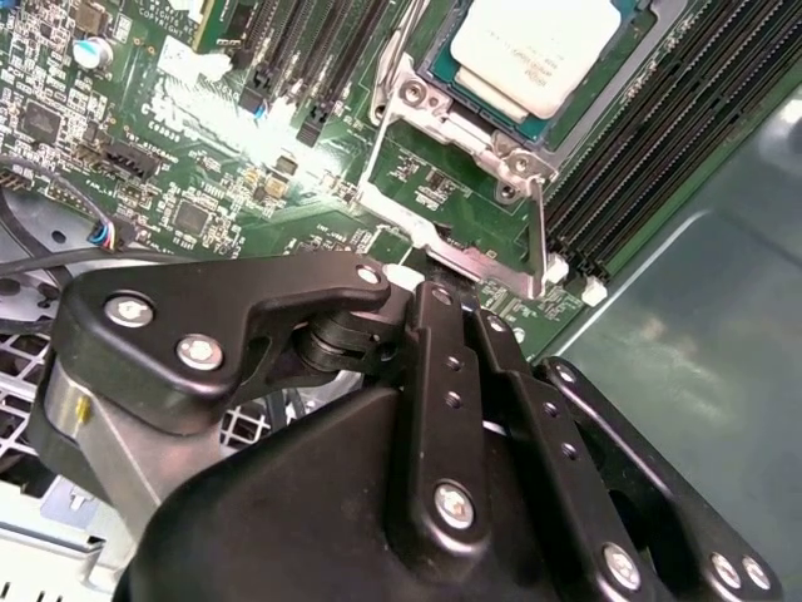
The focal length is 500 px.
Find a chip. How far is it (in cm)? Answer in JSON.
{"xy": [40, 122], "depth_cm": 17.5}
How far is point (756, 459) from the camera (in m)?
0.131
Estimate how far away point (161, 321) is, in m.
0.073
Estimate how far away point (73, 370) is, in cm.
6.9
